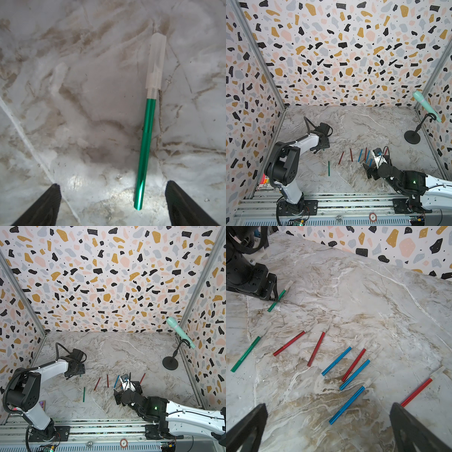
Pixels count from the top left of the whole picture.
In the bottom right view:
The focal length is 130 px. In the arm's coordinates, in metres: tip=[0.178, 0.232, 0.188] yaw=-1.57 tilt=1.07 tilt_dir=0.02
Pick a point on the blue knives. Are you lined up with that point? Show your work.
Blue knives: at (346, 405)
Where the gripper would land if lowered straight down: (331, 424)
Offset right in the image ≈ 0.029 m
Offset up in the image ≈ 0.029 m
Image right, in the arm's axes = (cos(yaw), sin(yaw)) = (cos(-1.57), sin(-1.57)) = (0.001, -1.000)
Image up, in the arm's axes = (-sin(yaw), cos(yaw)) = (1.000, 0.001)
Move = offset right * image right + offset up * image up = 0.029 * (0.001, -1.000) + 0.029 * (1.000, 0.001) = (0.029, -0.029) m
Goal = tip + move = (0.178, 0.232) + (0.029, -0.029) = (0.207, 0.203) m
Length of the move = sqrt(0.029^2 + (-0.029)^2) = 0.041 m
Lined up (within 0.02 m)? 0.041 >= 0.02, so no
